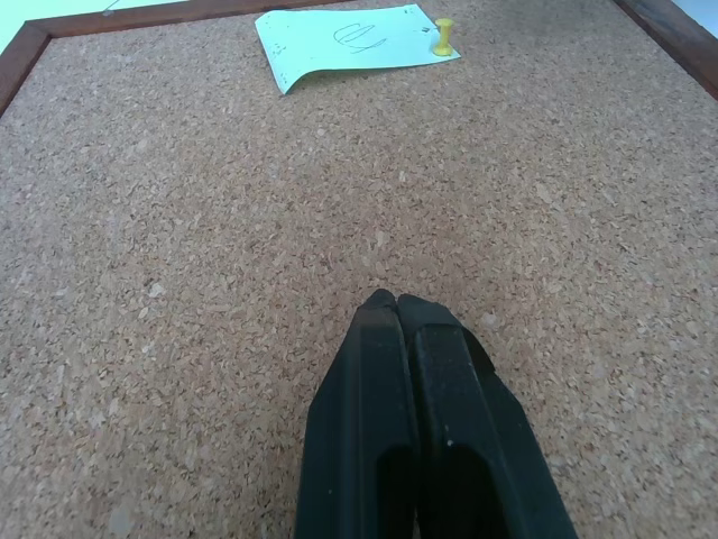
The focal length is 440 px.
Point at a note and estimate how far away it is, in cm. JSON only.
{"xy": [303, 42], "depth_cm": 17.8}
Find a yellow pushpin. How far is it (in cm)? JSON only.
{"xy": [442, 49], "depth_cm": 17.2}
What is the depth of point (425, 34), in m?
0.181
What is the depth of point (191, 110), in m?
0.162
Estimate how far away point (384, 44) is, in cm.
17.8
